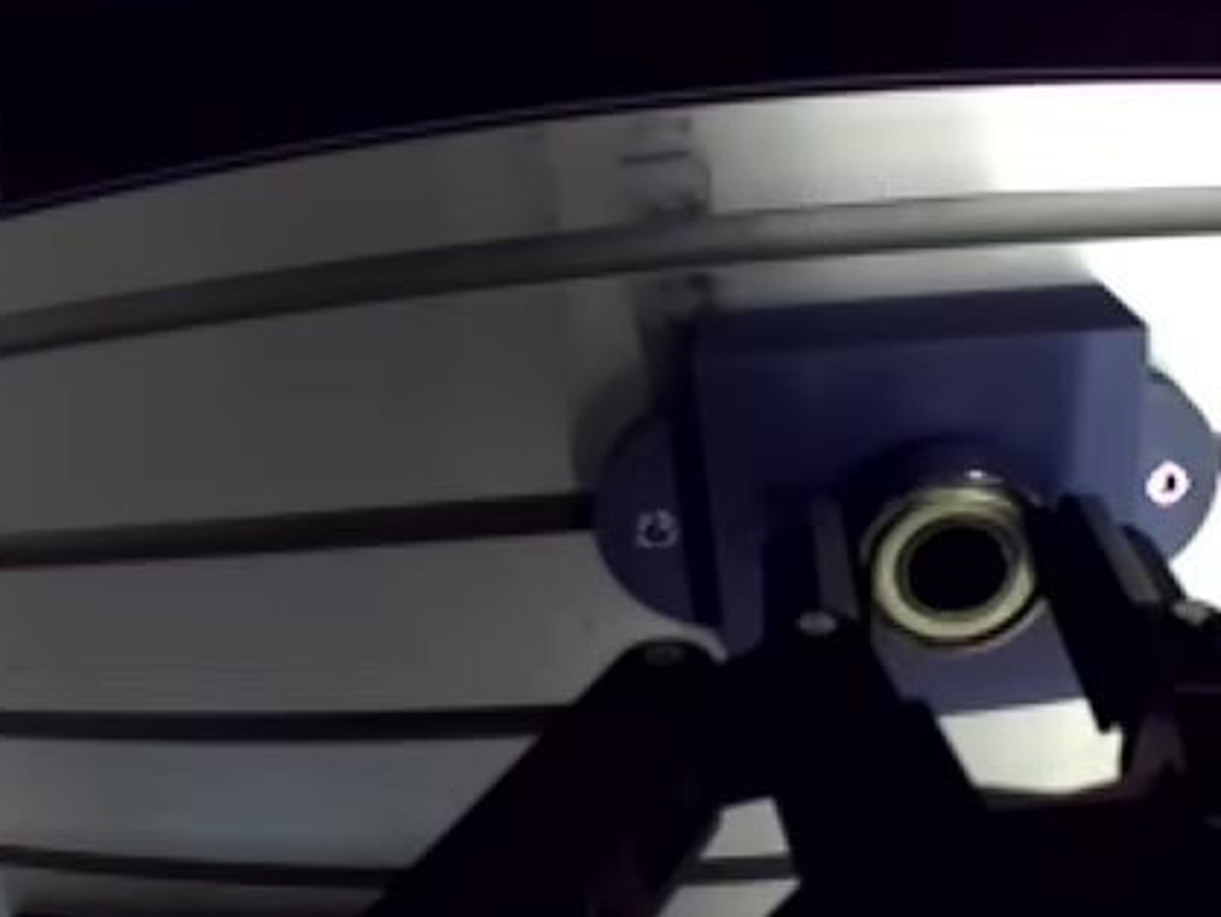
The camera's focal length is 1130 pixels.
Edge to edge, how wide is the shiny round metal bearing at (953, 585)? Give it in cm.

Approx. 2.6 cm.

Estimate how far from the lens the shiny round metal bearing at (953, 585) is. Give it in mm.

Approx. 180 mm.

